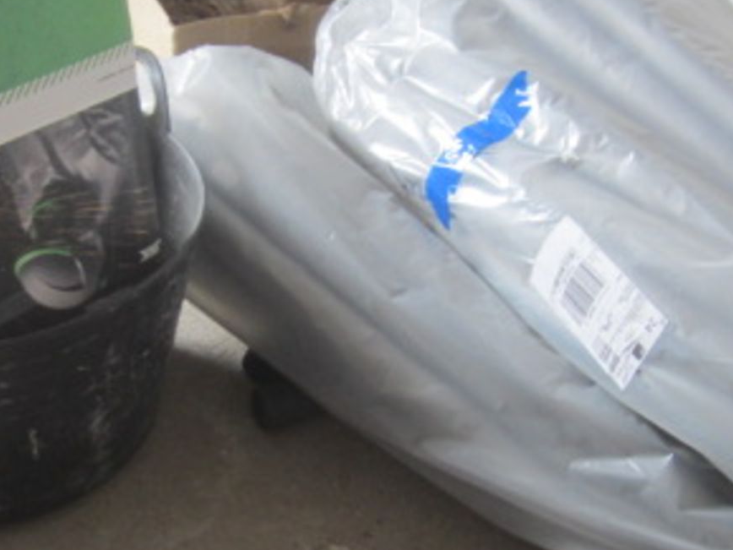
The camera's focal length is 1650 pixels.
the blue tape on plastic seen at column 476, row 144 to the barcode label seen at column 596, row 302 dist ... 0.20 meters.
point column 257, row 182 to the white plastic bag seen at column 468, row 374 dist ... 0.29 meters.
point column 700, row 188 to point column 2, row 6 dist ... 0.59 meters.
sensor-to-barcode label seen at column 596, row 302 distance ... 1.38 meters.
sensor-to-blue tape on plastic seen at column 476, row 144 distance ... 1.48 meters.
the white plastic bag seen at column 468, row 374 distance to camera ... 1.49 meters.
